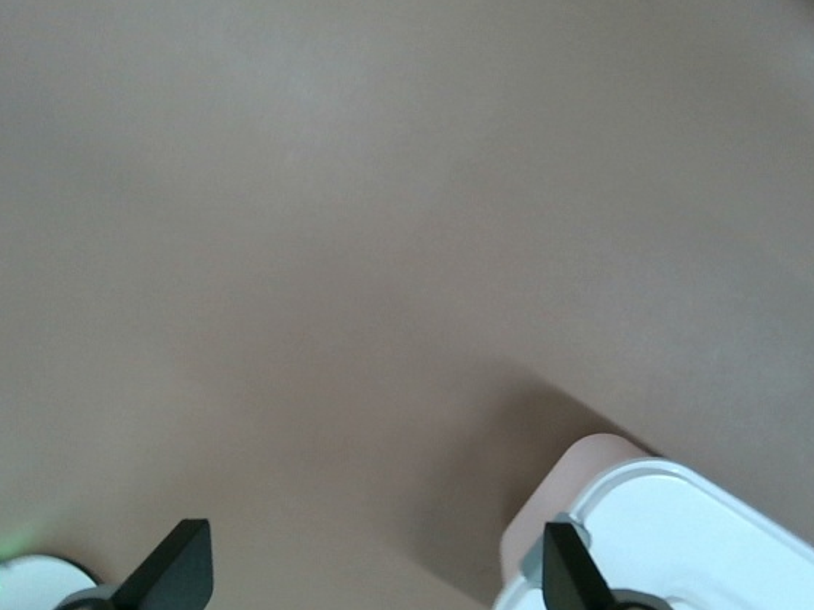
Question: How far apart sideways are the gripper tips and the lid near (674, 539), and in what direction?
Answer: Right 227 mm.

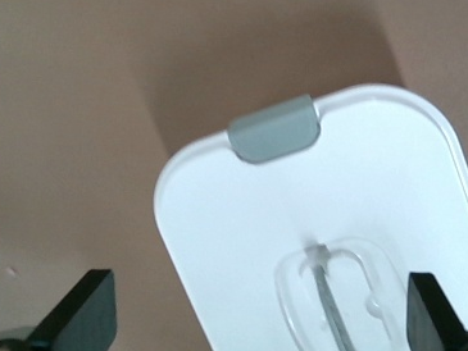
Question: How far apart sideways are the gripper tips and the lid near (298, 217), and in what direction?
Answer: Right 14 mm.

